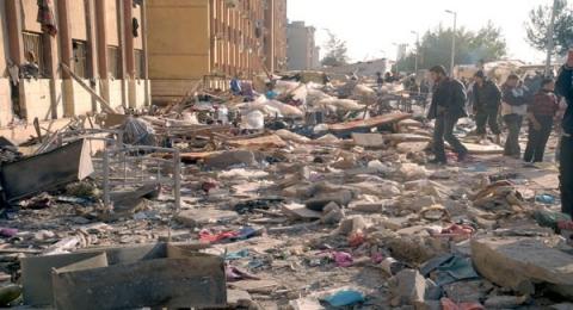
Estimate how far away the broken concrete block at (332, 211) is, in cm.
661.5
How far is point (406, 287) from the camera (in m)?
4.113
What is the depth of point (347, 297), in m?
4.242
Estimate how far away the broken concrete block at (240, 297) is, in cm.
406.6
